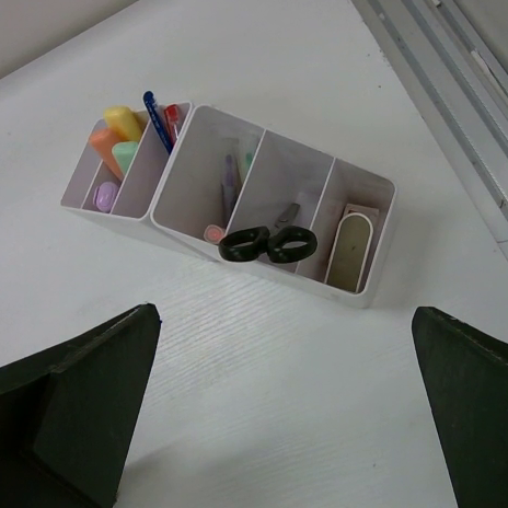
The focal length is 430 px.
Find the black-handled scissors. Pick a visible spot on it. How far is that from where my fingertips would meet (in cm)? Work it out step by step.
Where the fingertips would meet: pixel (283, 314), depth ≈ 14.9 cm
Black-handled scissors: pixel (241, 245), depth ≈ 29.4 cm
Forward = object depth - fingertip depth = 29.4 - 14.9 = 14.5 cm
Right of the fingertips ≈ -2.8 cm
Down from the fingertips ≈ -2.7 cm
Total distance = √(forward² + right² + down²) = √(14.5² + (-2.8)² + (-2.7)²) = 15.0 cm
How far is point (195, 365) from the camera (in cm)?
39.7
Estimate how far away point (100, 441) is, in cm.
10.5
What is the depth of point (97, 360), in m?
0.104
